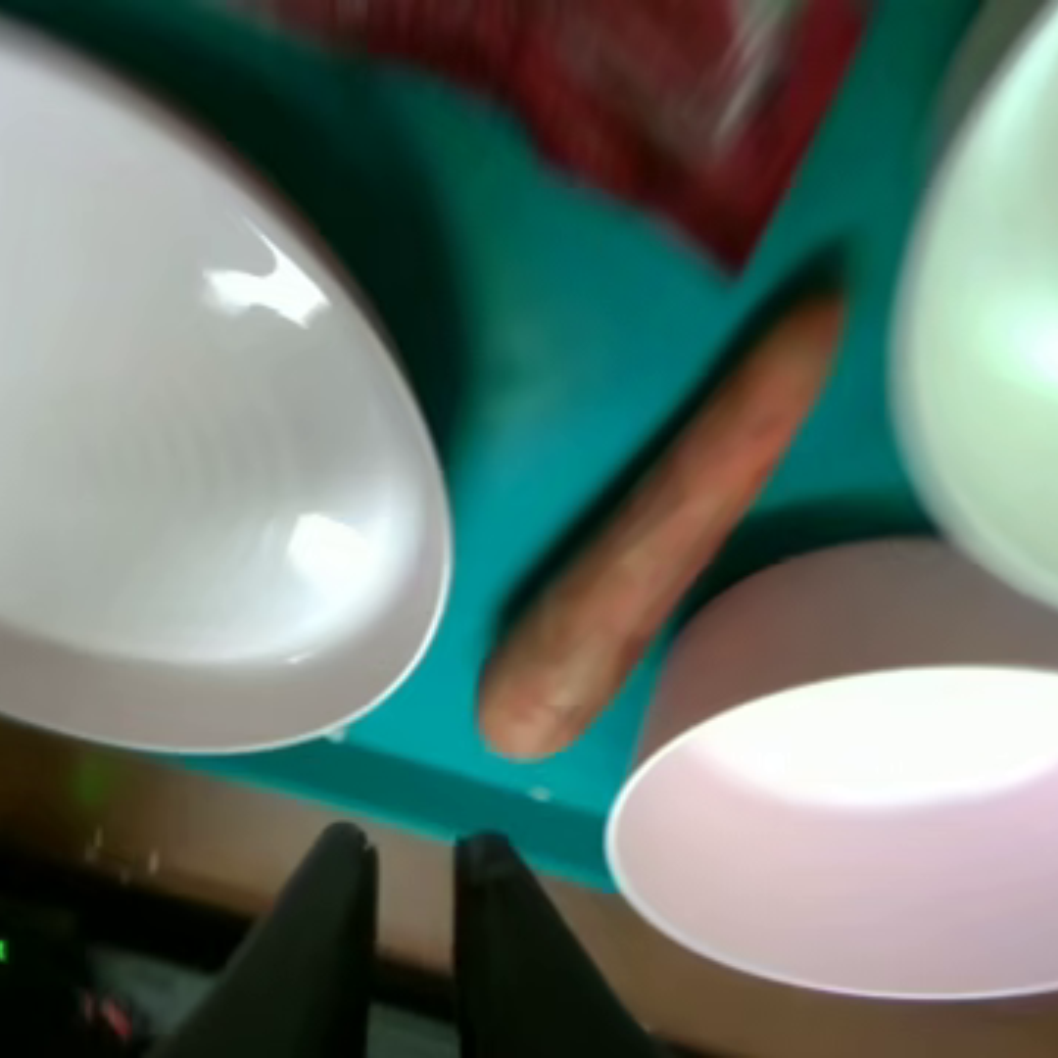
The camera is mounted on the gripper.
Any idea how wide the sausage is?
It's about 20 mm across.
